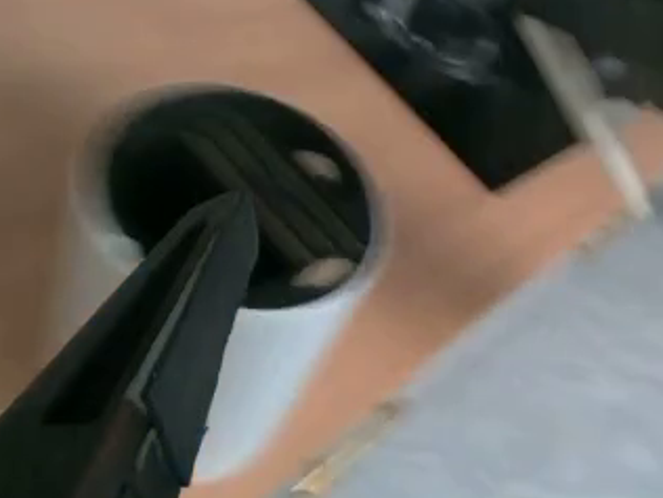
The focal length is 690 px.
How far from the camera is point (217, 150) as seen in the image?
35.4cm

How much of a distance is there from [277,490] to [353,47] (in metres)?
0.530

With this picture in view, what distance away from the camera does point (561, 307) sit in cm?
177.5

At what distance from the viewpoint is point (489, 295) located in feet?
2.166

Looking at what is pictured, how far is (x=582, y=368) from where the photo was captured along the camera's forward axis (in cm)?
169.8

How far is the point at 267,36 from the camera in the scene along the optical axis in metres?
0.762

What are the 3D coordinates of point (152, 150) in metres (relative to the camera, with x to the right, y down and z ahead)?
(-0.081, -0.046, 0.338)

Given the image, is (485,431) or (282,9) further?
(485,431)

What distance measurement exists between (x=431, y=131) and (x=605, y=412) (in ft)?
3.856

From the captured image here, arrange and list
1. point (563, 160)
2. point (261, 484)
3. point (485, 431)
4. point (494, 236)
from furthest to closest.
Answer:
point (485, 431) > point (563, 160) > point (494, 236) > point (261, 484)

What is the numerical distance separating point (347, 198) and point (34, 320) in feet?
0.789

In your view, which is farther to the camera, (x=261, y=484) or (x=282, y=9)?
(x=282, y=9)

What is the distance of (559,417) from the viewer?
1.589m

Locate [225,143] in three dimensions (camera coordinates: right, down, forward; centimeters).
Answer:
(-5.1, -5.3, 35.9)

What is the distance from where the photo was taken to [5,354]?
0.463 metres

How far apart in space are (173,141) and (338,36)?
0.515m

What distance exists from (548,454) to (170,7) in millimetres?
1260

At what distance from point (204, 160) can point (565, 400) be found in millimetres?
1488

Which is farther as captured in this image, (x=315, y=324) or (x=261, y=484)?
(x=261, y=484)

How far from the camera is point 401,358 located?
0.575 m

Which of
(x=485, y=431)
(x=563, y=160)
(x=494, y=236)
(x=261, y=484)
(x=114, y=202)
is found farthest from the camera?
(x=485, y=431)

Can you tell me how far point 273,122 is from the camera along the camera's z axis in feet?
1.242

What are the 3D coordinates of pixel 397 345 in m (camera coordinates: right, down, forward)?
(0.057, 0.082, 0.580)
